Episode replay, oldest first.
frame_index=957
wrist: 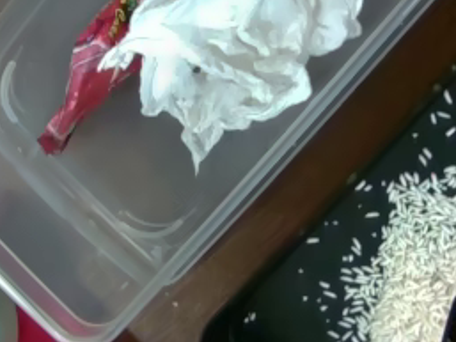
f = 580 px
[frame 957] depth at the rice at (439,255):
31.3 cm.
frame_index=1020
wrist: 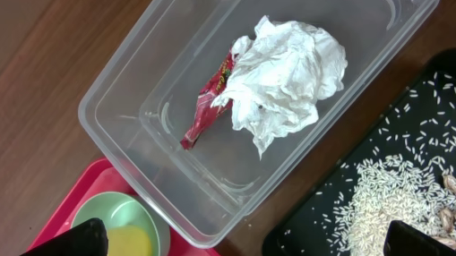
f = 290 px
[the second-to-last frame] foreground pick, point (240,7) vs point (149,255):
Point (240,7).
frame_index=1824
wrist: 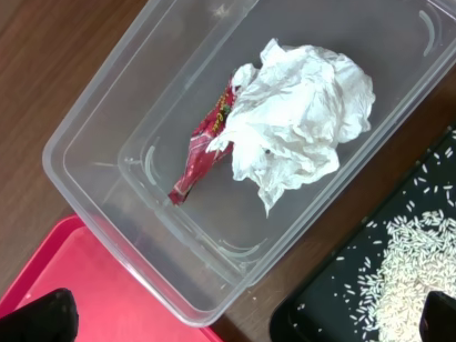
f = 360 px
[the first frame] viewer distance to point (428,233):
31.4 cm.
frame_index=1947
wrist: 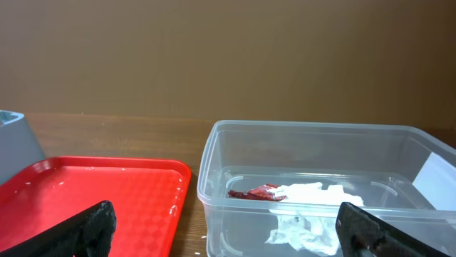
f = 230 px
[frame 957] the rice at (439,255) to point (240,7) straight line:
16.3 cm.
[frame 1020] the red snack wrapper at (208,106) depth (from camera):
32.8 cm.
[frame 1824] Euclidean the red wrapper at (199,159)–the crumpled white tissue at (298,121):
9.7 cm.
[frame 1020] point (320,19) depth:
31.5 cm.
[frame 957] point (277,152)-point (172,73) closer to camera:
Point (277,152).
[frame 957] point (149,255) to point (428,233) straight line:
15.0 cm.
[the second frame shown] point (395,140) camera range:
28.5 cm.
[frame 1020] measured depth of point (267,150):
32.2 cm.
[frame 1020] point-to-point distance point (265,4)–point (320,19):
6.6 cm.
